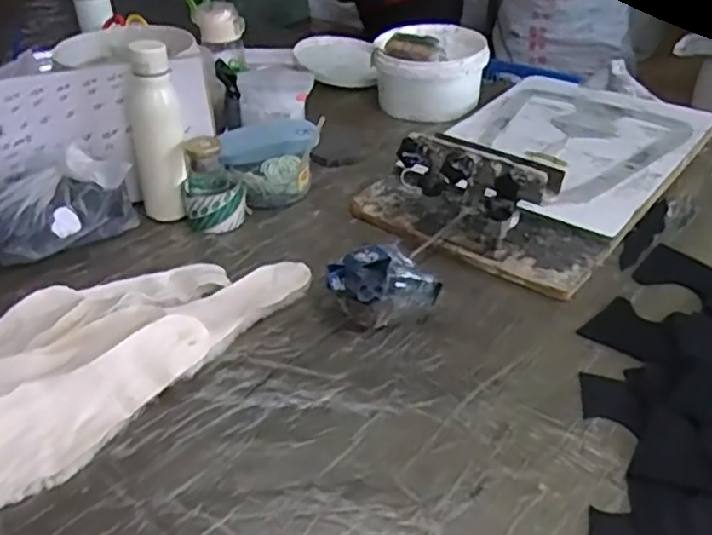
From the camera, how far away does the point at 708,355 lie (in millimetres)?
650

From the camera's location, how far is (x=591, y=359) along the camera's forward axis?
2.324 ft

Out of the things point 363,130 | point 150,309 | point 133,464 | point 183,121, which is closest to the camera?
point 133,464

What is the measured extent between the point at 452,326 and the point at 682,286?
0.288 metres

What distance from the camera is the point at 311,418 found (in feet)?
2.155

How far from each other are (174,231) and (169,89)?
19.3 centimetres

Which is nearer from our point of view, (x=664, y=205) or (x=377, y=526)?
(x=377, y=526)

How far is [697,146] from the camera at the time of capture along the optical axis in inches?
41.99

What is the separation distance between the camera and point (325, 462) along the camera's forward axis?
2.020 ft

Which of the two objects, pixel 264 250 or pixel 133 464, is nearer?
pixel 133 464

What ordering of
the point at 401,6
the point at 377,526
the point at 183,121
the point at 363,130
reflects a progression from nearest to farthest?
1. the point at 377,526
2. the point at 183,121
3. the point at 363,130
4. the point at 401,6

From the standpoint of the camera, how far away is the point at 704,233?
895 mm

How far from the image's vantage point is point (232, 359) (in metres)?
0.724

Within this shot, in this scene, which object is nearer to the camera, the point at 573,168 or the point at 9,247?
the point at 9,247

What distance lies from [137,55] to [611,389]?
0.684 meters

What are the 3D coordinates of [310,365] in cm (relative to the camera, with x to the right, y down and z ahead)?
(-4.8, 10.3, 71.4)

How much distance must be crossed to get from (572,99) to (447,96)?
22.9cm

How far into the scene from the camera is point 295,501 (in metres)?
0.578

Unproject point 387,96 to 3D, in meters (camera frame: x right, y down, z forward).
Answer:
(0.056, -0.310, 1.226)

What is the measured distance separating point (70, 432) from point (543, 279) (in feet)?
1.797

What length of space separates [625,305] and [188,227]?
0.584 metres

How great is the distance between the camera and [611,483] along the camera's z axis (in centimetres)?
58.1

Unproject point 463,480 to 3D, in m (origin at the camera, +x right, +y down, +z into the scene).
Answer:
(0.094, 0.186, 0.591)
